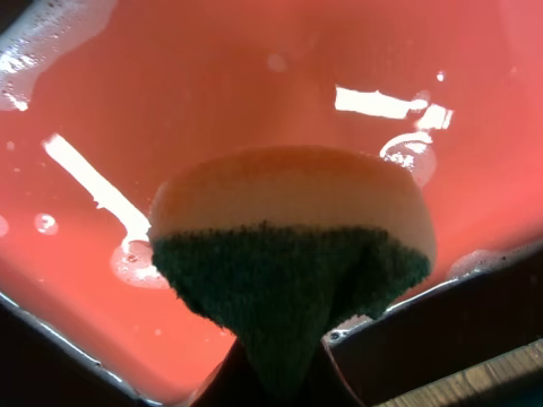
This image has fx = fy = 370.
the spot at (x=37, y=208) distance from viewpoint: 0.143 meters
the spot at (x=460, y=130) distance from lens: 0.128 meters
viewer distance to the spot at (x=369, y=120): 0.127 meters
